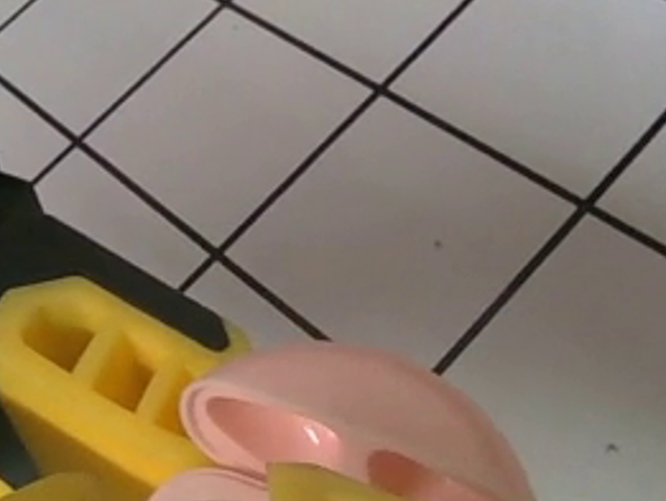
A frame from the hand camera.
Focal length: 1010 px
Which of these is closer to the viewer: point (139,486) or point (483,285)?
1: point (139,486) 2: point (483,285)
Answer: 1: point (139,486)
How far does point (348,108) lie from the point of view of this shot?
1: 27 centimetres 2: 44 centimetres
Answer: 2: 44 centimetres
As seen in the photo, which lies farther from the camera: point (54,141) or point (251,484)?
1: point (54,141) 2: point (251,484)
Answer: 1: point (54,141)
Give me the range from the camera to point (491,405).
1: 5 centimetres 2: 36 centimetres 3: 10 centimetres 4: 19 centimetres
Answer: 2: 36 centimetres
